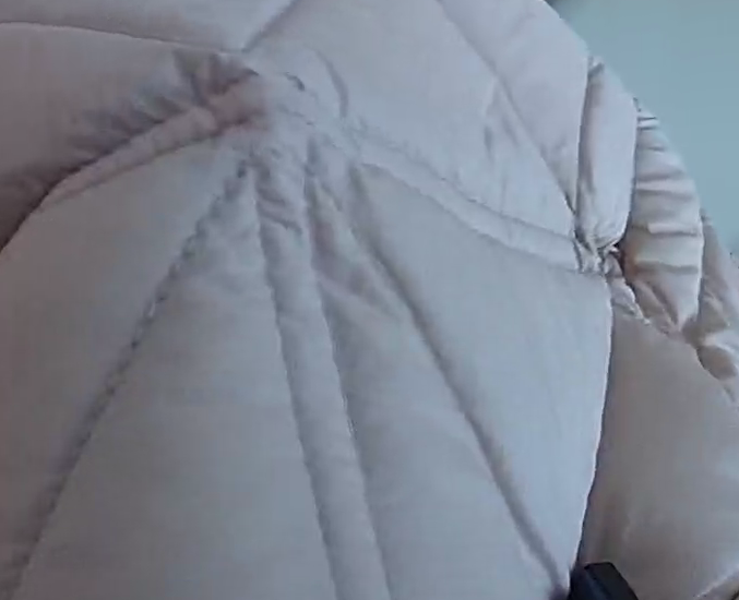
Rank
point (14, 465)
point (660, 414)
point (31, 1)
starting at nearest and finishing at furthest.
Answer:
point (14, 465)
point (31, 1)
point (660, 414)

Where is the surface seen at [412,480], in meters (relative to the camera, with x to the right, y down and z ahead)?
(0.005, 0.022, 0.079)

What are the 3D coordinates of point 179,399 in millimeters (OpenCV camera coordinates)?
(-20, 10, 70)

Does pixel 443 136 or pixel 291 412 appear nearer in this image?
pixel 291 412

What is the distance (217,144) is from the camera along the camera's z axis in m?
0.083

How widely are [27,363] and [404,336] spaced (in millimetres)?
46

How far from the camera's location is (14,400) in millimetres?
69

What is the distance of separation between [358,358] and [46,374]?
37mm

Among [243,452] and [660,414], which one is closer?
[243,452]

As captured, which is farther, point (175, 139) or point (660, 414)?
point (660, 414)

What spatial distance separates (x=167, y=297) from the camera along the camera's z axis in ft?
0.243

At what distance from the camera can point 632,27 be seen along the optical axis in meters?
1.977

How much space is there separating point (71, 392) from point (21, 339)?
10 mm

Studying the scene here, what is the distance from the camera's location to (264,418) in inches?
2.85

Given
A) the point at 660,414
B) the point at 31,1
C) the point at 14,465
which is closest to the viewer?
the point at 14,465

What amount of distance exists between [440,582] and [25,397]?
0.177 ft

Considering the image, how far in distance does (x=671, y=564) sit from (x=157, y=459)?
0.088 m

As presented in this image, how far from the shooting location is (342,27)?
0.337 ft

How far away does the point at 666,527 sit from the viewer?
0.105m

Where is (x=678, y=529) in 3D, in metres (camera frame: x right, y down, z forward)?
(0.055, 0.038, 0.105)

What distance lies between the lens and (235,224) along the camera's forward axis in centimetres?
8.0

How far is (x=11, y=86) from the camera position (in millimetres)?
86

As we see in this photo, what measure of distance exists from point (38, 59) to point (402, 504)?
0.080 m
